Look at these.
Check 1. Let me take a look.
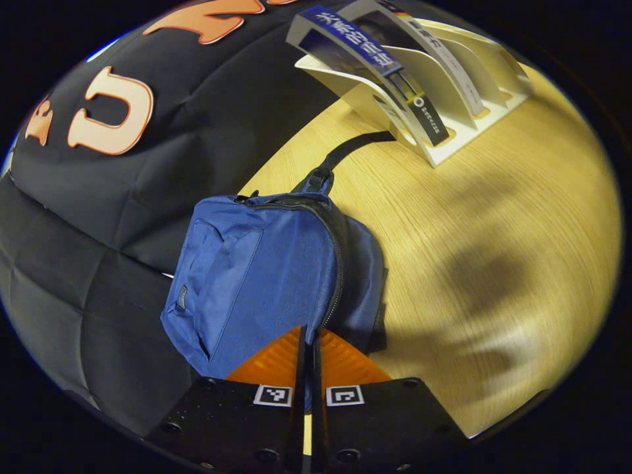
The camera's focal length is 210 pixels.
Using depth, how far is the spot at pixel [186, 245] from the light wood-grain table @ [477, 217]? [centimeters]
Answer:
49.5 cm
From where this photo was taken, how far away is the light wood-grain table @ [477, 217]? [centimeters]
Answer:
17.8 cm
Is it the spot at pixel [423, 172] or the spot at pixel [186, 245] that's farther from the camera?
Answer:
The spot at pixel [186, 245]
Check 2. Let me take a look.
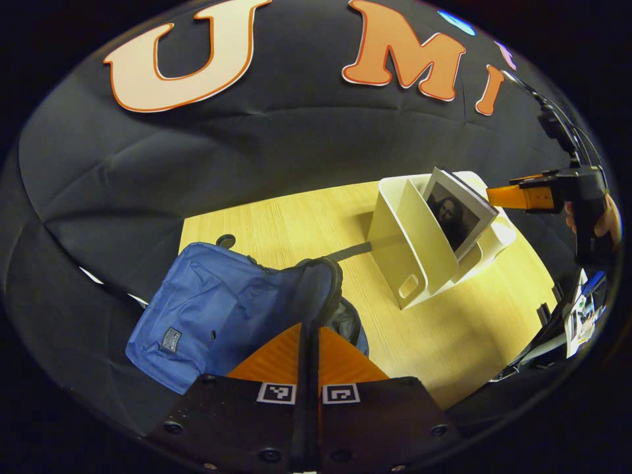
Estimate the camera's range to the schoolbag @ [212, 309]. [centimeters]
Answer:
31.3 cm
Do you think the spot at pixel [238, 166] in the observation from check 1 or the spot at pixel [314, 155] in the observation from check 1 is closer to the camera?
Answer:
The spot at pixel [314, 155] in the observation from check 1
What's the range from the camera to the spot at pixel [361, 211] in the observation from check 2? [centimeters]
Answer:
61.9 cm
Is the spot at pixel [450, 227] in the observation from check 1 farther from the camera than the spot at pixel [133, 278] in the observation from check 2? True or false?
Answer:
False
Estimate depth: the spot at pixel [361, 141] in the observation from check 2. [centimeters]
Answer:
50.1 cm
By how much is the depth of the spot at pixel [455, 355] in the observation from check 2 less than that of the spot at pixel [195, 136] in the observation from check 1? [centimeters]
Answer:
12.1 cm
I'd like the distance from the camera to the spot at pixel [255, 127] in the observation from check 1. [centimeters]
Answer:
50.3 cm
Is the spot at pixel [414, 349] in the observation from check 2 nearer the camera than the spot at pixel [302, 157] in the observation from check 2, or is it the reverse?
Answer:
The spot at pixel [414, 349] in the observation from check 2
